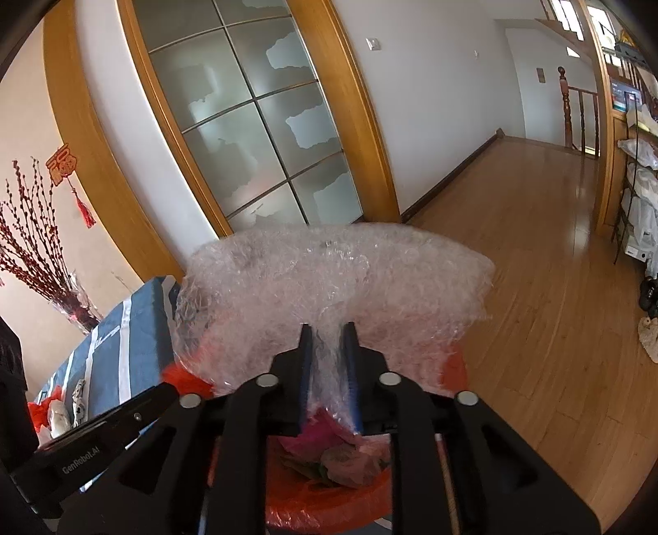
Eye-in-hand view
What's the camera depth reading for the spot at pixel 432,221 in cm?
159.1
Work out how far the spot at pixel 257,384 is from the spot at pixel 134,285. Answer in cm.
100.5
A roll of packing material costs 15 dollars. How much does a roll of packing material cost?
A roll of packing material costs 15 dollars.
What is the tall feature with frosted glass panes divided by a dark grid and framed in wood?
A frosted glass door
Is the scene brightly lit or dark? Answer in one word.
Bright
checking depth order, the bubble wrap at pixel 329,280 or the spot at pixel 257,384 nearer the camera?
spot at pixel 257,384
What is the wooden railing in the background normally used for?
It keeps people from falling and gives them something to hold on to.
